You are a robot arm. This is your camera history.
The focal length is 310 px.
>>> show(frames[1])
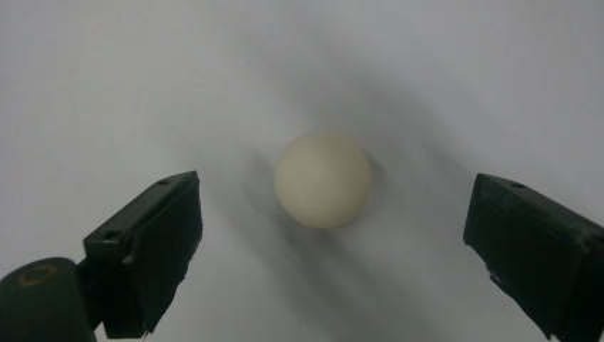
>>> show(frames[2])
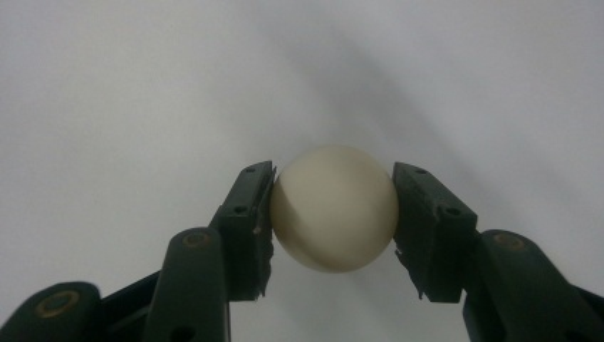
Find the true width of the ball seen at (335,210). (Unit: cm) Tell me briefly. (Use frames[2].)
It's about 3.8 cm across.

